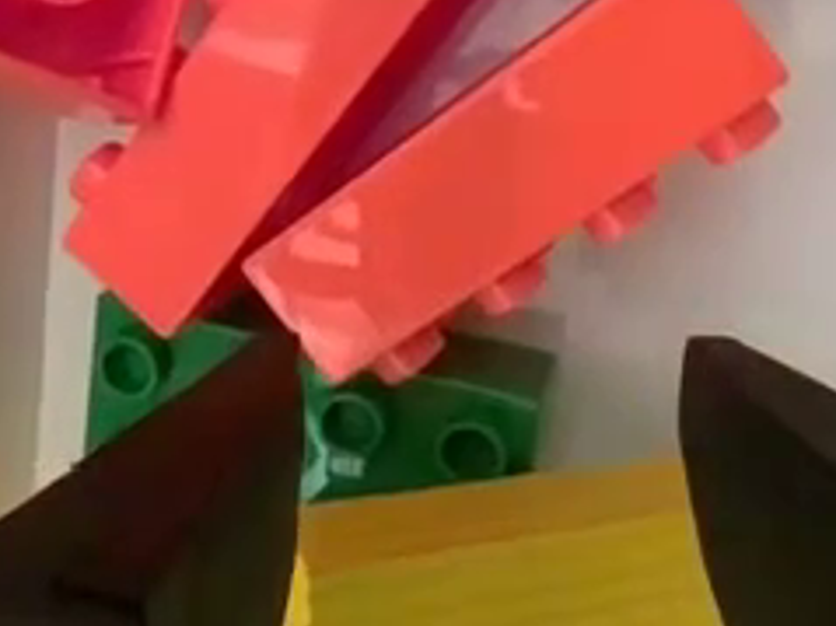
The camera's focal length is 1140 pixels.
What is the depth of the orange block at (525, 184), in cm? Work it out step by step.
True size ≈ 1.9 cm
Edge pixels: (462, 96), (562, 236)
Size in pixels = √((562 − 462)² + (236 − 96)²) = 172 px
Depth = focal length × true size / size in pixels = 1140 × 1.9 / 172 = 12.6 cm
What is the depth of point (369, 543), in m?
0.129
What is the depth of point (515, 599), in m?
0.130
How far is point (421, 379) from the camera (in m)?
0.153
